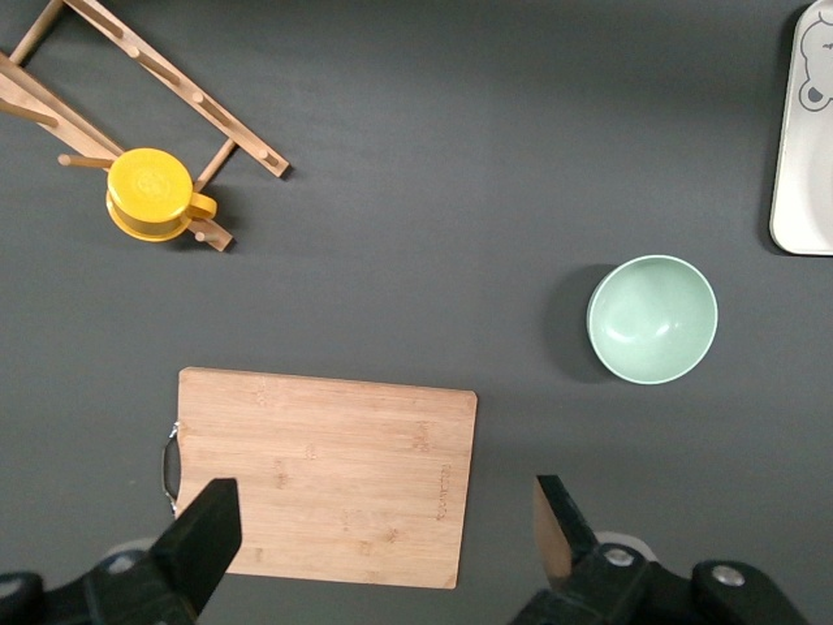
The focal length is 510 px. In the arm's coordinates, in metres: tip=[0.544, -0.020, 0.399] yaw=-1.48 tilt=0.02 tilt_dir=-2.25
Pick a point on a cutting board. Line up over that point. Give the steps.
Cutting board: pixel (352, 469)
Spot straight below the gripper: (407, 337)
Error right in the image ≈ -0.065 m
Error up in the image ≈ -0.149 m
Image right, in the arm's axes = (cos(yaw), sin(yaw)) = (cos(-1.48), sin(-1.48)) = (0.091, -0.996)
Image up, in the arm's axes = (-sin(yaw), cos(yaw)) = (0.996, 0.091)
Move = error right · image right + error up · image up = -0.065 · (0.091, -0.996) + (-0.149) · (0.996, 0.091) = (-0.154, 0.051) m
New position = tip + move = (0.544, -0.020) + (-0.154, 0.051) = (0.390, 0.031) m
Distance to move = √((-0.154)² + 0.051²) = 0.162 m
Lined up before the move (within 0.02 m)? 0.162 ≥ 0.02, so no
